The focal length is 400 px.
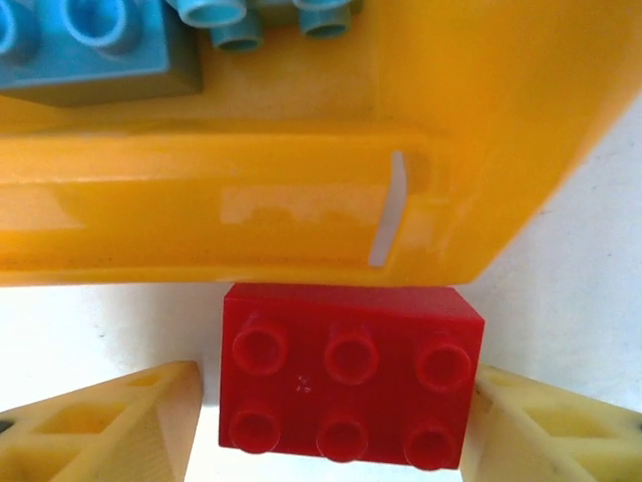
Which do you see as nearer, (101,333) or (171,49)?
(171,49)

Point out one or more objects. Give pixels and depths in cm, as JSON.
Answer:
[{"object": "red brick", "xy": [346, 373], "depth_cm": 6.8}, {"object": "yellow bin", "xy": [302, 201], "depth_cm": 4.7}]

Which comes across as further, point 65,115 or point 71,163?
point 65,115

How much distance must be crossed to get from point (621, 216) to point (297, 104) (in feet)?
0.242

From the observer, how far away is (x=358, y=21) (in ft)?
0.244

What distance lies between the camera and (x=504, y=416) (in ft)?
0.222

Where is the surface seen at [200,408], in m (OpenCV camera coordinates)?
(-0.028, 0.040, 0.094)

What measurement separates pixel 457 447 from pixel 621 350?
1.97 inches

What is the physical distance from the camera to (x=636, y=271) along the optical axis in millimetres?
87

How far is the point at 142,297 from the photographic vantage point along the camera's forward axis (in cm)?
9.2

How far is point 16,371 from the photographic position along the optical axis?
0.317 feet

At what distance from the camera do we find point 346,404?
0.235 ft

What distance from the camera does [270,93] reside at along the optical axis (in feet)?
0.257

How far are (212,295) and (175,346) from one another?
0.054ft

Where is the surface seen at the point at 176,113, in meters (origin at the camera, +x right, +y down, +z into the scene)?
(-0.029, -0.026, 0.079)

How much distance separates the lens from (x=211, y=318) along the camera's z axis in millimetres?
92

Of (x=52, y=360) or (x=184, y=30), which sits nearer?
(x=184, y=30)

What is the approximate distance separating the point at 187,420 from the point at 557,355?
0.280 feet
